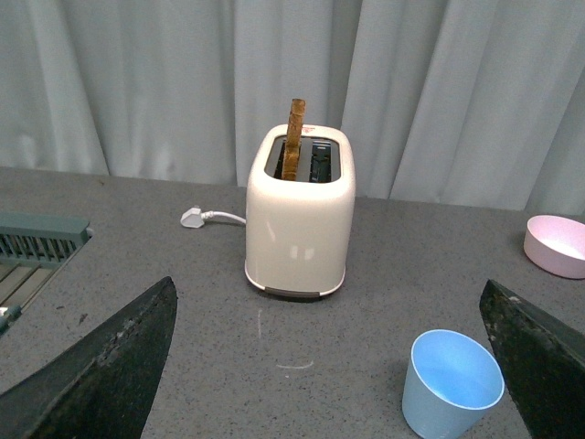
Question: What's the camera's distance to the surface at <144, 286>? Use a full sentence.
Answer: Seen from the camera, the surface at <144, 286> lies at a depth of 48.5 centimeters.

Question: Range to the surface at <558, 167>? Use a full sentence.
Answer: From the viewpoint of this photo, the surface at <558, 167> is 67.6 centimeters away.

Question: Judging from the image, how far is the surface at <98, 41> from the grey rack at <37, 240>? Use a full sentence.
Answer: A straight line from the surface at <98, 41> to the grey rack at <37, 240> would be 35.1 centimeters long.

